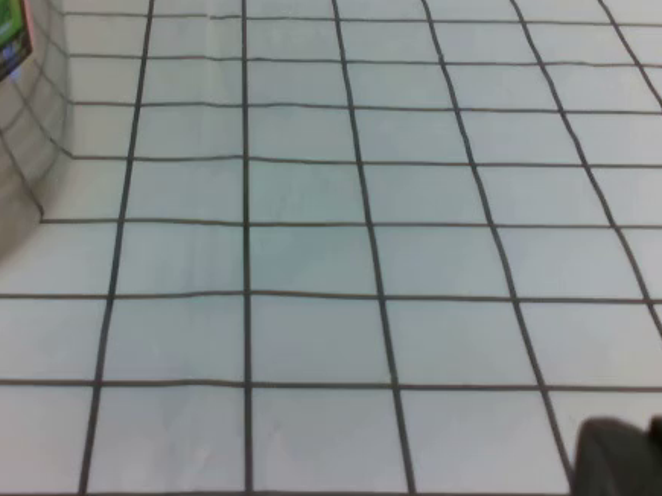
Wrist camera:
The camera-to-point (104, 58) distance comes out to 432 millimeters.
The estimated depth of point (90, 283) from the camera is 328 millimeters.
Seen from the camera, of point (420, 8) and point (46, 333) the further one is point (420, 8).
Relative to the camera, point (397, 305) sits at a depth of 336 millimeters.
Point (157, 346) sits 311 millimeters from the camera.
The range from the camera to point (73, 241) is 342 millimeters.
